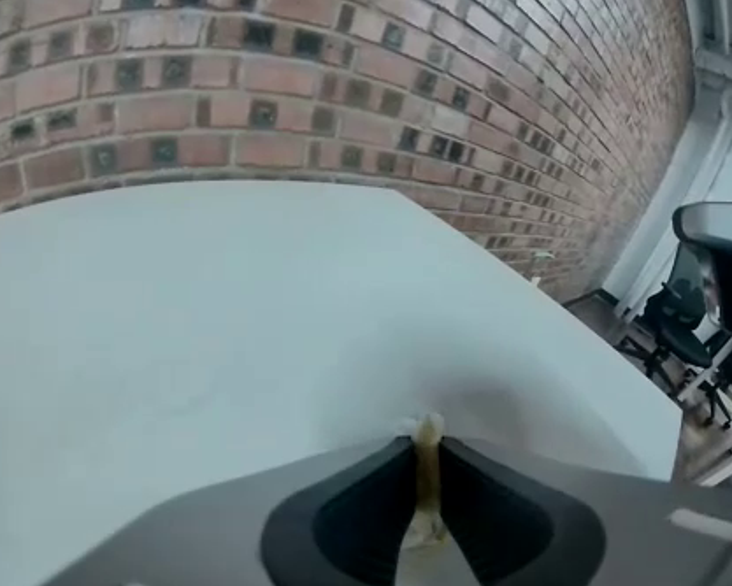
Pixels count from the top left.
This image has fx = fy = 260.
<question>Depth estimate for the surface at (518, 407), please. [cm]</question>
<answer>around 14.2 cm</answer>
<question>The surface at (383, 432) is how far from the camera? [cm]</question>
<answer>around 12.5 cm</answer>
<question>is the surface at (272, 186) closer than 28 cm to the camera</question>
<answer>no</answer>
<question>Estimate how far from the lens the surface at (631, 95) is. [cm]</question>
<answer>around 67.2 cm</answer>
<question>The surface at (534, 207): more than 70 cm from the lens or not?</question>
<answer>yes</answer>
